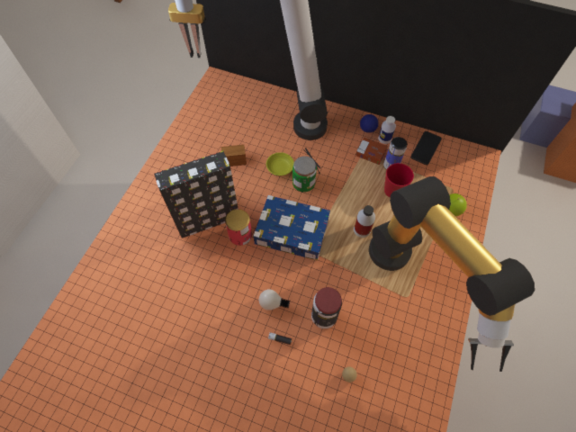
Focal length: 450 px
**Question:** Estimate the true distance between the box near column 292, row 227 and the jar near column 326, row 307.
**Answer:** 0.31 metres

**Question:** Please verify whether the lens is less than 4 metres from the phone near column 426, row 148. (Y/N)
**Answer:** Y

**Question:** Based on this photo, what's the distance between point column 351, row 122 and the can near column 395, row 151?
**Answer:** 0.28 metres

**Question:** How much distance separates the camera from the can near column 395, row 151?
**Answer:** 1.44 metres

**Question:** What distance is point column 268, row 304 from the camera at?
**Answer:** 1.27 metres

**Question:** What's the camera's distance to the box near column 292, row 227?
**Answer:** 1.37 metres

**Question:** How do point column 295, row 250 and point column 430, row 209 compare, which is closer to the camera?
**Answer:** point column 430, row 209

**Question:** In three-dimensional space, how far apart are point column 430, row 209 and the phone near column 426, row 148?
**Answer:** 0.60 metres

